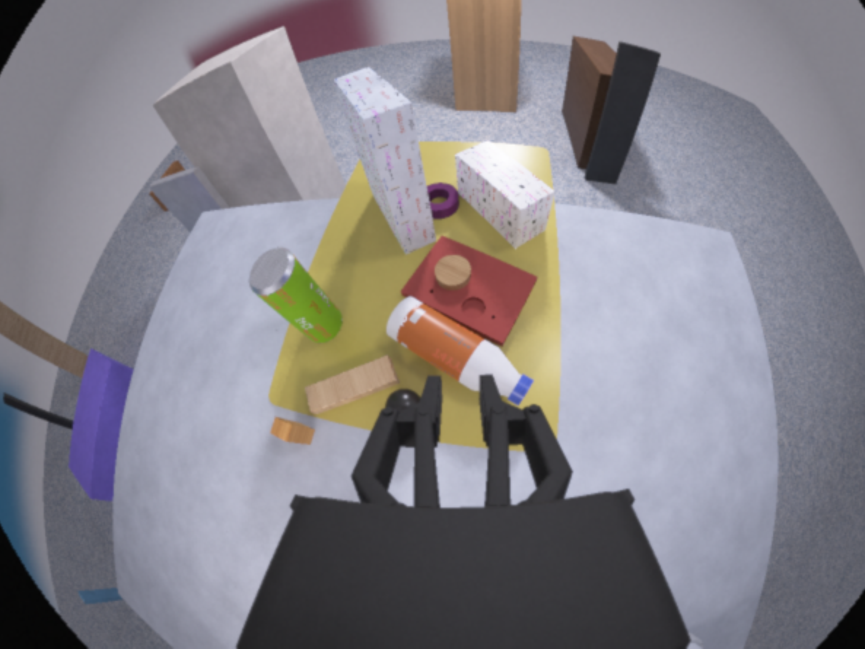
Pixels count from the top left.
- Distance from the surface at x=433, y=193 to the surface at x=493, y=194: 4 in
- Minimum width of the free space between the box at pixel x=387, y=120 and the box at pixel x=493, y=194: 3 in
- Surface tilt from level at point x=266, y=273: 0°
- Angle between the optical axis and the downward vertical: 24°
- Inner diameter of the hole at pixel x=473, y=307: 1 in
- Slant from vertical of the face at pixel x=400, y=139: 0°
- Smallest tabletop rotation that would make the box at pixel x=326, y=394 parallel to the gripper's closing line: 22°
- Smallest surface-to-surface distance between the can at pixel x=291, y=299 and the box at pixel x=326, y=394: 2 in
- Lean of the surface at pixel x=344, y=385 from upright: 90°
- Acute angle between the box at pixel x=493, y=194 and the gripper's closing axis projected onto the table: 57°
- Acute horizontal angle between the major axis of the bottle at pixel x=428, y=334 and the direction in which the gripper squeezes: 35°
